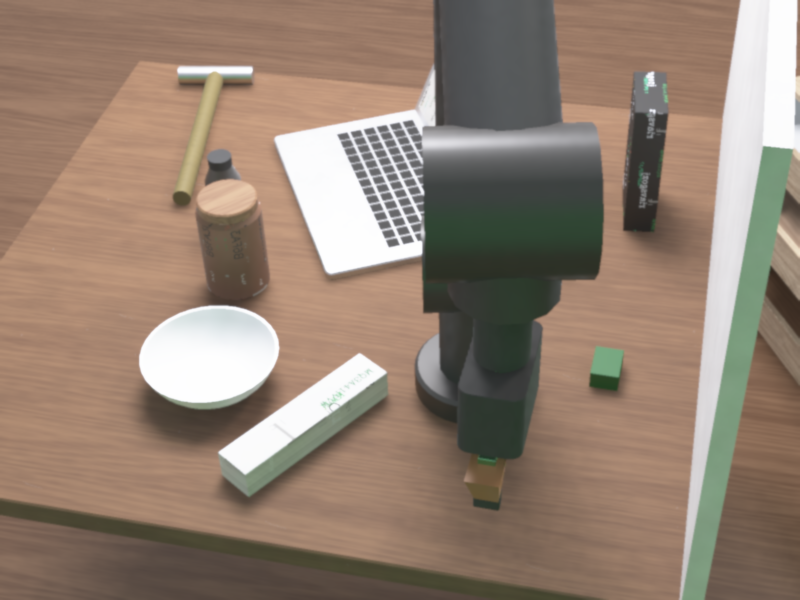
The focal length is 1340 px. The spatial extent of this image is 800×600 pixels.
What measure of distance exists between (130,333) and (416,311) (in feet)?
1.121

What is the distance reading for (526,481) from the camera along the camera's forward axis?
4.606 ft

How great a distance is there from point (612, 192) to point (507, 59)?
3.091 ft

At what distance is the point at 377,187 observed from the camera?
5.819 ft

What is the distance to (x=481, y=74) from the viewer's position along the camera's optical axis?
0.853 meters

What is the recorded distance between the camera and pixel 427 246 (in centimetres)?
82.2

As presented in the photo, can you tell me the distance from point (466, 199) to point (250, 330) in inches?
30.48

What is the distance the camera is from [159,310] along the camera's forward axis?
1.624m

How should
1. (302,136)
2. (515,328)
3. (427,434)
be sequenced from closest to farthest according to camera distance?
(515,328) < (427,434) < (302,136)

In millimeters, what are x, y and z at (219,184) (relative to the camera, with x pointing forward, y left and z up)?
(1589, 214, 137)

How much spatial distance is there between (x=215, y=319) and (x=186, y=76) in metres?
0.559

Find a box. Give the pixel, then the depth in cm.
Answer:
[645,150], 162.4 cm

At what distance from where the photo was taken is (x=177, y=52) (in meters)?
3.439

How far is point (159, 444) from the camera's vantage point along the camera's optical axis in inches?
57.47

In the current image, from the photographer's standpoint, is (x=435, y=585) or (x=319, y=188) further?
(x=319, y=188)

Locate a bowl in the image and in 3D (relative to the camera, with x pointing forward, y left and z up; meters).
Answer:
(209, 356), at (1.554, 0.221, -0.066)

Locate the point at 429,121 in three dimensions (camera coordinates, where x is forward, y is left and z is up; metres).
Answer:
(1.864, -0.041, 0.248)

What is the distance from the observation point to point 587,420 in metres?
1.466

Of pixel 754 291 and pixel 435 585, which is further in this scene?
pixel 435 585
